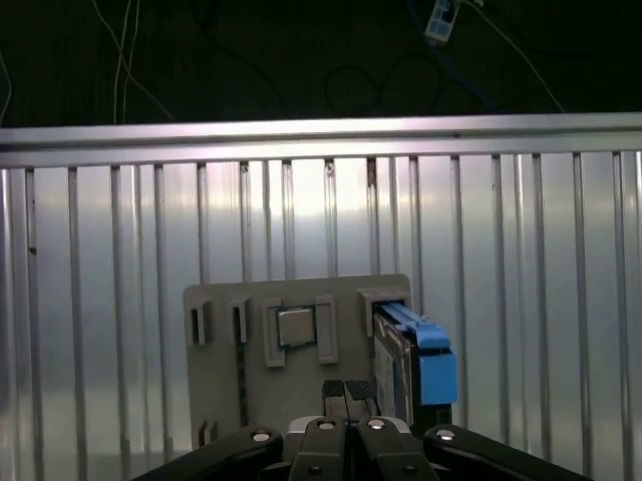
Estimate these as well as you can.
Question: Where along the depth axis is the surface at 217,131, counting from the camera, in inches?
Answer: about 14.6 in

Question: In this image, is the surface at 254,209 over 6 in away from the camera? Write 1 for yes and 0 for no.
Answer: 1

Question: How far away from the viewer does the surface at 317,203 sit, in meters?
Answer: about 0.376 m

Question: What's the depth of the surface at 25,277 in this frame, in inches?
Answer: about 14.4 in

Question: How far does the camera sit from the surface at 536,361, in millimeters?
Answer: about 380 mm

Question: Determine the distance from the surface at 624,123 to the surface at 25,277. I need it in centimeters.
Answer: about 58.6 cm

